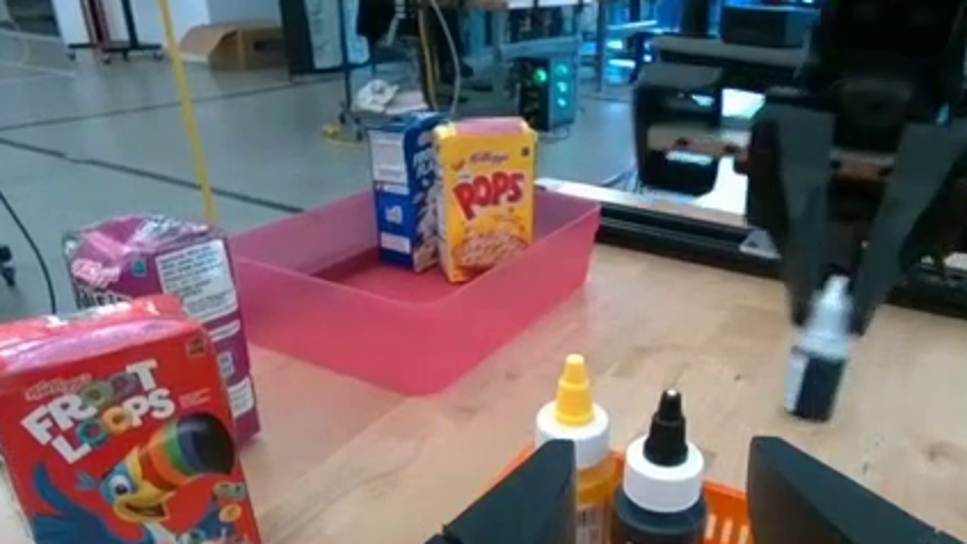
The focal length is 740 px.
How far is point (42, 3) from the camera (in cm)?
532.6
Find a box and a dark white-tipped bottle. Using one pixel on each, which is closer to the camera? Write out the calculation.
Box: pixel (104, 419), depth ≈ 26.5 cm
Dark white-tipped bottle: pixel (824, 341), depth ≈ 24.1 cm
Depths: 24.1 < 26.5
Closer: dark white-tipped bottle
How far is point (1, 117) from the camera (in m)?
4.293
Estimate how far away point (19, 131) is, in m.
4.246
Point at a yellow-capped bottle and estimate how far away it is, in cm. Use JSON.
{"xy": [570, 417], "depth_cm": 26.8}
